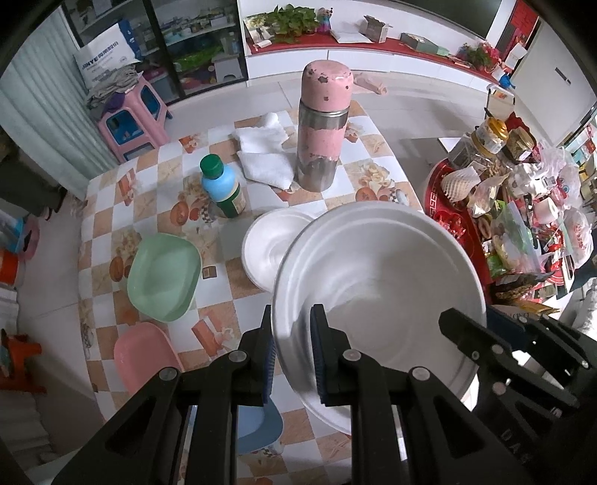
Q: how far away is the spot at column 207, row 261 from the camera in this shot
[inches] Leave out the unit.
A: 14.1
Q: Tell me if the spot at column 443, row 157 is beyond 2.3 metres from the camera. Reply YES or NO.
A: NO
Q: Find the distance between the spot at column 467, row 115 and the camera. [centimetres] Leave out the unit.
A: 128.0
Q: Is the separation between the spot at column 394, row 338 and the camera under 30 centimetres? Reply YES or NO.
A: YES
